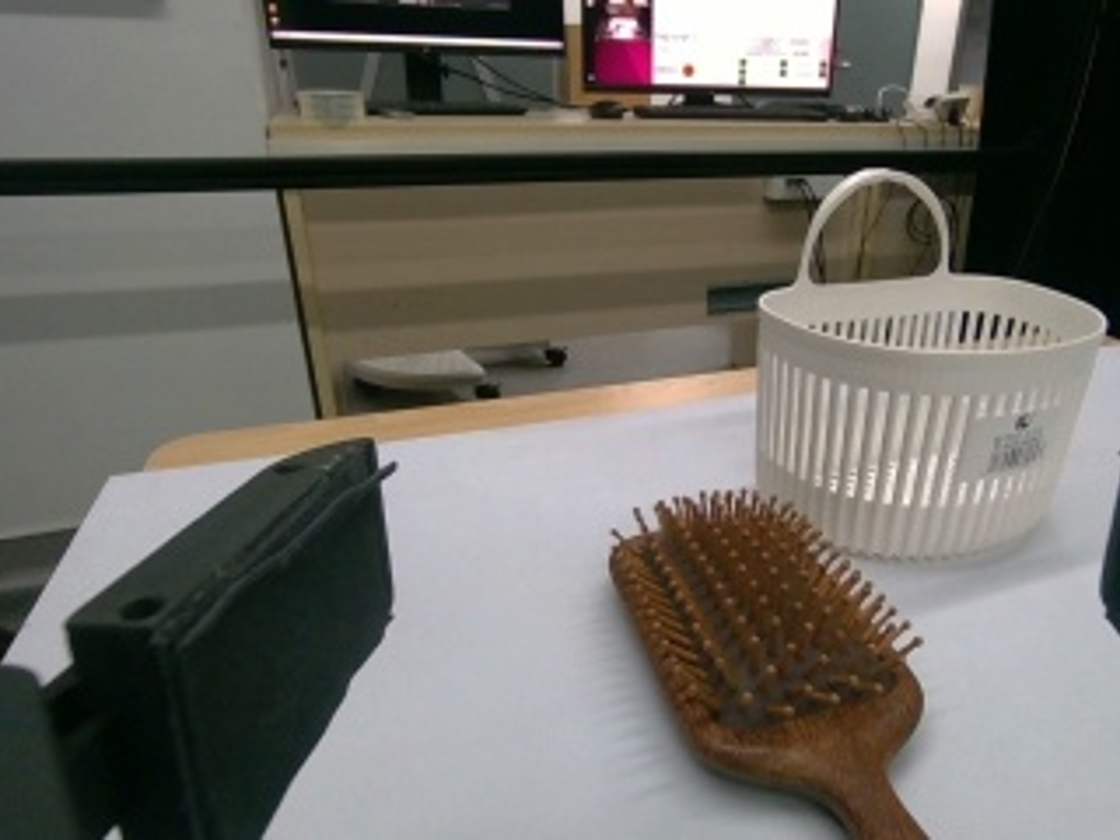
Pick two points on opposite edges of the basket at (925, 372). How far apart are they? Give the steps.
Physical span ≈ 15.4 cm
Opposite edges: (779, 292), (1051, 489)
Apparent span = √((1051 − 779)² + (489 − 292)²) = 336 px
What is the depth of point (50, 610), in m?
0.30
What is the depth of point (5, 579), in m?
1.28
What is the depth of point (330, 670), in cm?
7.6
